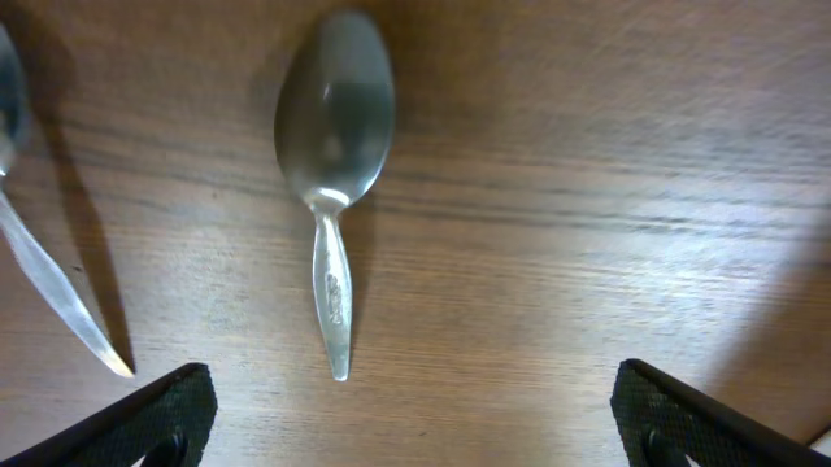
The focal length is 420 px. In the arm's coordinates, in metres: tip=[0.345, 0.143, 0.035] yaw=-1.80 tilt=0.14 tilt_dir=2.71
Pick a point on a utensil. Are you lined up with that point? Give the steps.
Utensil: at (42, 270)
Spot straight below the gripper: (418, 260)
Offset right in the picture ≈ -0.110 m
Offset up in the picture ≈ 0.003 m
Picture right, in the arm's axes = (cos(yaw), sin(yaw)) = (cos(-1.80), sin(-1.80)) = (-0.227, -0.974)
Picture up, in the arm's axes = (-sin(yaw), cos(yaw)) = (0.974, -0.227)
Move = offset right · picture right + offset up · picture up = -0.110 · (-0.227, -0.974) + 0.003 · (0.974, -0.227) = (0.028, 0.106) m
New position = tip + move = (0.345, 0.143) + (0.028, 0.106) = (0.373, 0.249) m
Length of the move = √(0.028² + 0.106²) = 0.110 m
Lined up (within 0.02 m)? 0.110 ≥ 0.02, so no
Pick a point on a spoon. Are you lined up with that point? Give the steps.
Spoon: at (335, 108)
Spot straight below the gripper: (418, 260)
Offset right in the picture ≈ -0.018 m
Offset up in the picture ≈ 0.051 m
Picture right, in the arm's axes = (cos(yaw), sin(yaw)) = (cos(-1.80), sin(-1.80)) = (-0.227, -0.974)
Picture up, in the arm's axes = (-sin(yaw), cos(yaw)) = (0.974, -0.227)
Move = offset right · picture right + offset up · picture up = -0.018 · (-0.227, -0.974) + 0.051 · (0.974, -0.227) = (0.054, 0.006) m
New position = tip + move = (0.345, 0.143) + (0.054, 0.006) = (0.399, 0.149) m
Length of the move = √(0.054² + 0.006²) = 0.054 m
Lined up (within 0.02 m)? 0.054 ≥ 0.02, so no
